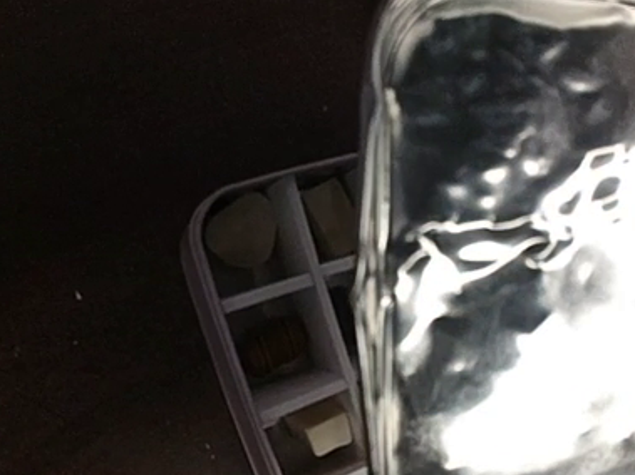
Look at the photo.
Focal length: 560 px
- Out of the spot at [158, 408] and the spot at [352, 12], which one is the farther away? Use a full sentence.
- Of the two, the spot at [158, 408] and the spot at [352, 12], the farther is the spot at [352, 12].
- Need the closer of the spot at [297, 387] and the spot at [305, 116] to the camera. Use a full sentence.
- Comparing the spot at [297, 387] and the spot at [305, 116], the smaller distance from the camera belongs to the spot at [297, 387].
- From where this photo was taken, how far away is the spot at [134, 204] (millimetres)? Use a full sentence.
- The z-distance from the camera to the spot at [134, 204] is 263 mm.
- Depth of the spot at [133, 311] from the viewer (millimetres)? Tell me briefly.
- The spot at [133, 311] sits 254 mm from the camera.
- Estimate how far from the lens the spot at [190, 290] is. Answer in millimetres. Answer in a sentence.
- The distance between the camera and the spot at [190, 290] comes out to 264 mm.
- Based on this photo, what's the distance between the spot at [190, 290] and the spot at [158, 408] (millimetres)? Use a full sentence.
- The spot at [158, 408] lies at a distance from the spot at [190, 290] of about 58 mm.
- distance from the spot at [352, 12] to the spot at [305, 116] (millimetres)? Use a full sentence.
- The distance of the spot at [352, 12] from the spot at [305, 116] is about 78 mm.
